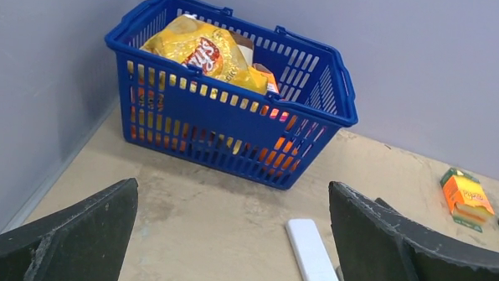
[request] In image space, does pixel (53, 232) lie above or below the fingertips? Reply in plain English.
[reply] In the photo, pixel (53, 232) is below the fingertips.
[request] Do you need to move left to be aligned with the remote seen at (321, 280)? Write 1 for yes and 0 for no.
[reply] 0
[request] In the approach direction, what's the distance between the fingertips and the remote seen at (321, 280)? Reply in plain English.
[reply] Projected onto the approach axis, the distance from the fingertips to the remote seen at (321, 280) comes to 78 mm.
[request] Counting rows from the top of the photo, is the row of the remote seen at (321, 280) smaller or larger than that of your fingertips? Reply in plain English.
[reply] The row number is larger for the remote seen at (321, 280).
